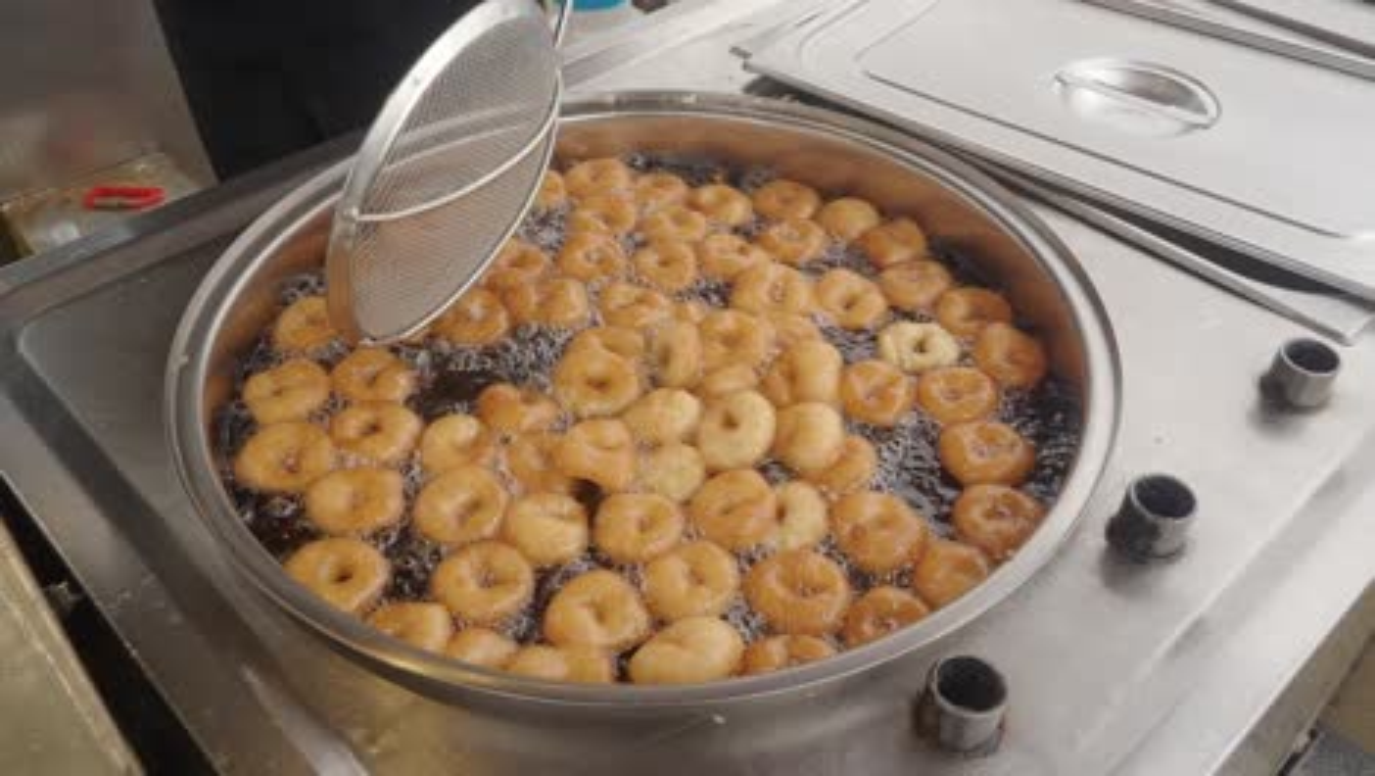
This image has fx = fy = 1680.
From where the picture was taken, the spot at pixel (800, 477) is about 109.9 cm away.
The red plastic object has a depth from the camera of 167.9 cm.
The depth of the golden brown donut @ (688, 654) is 96.3 cm.
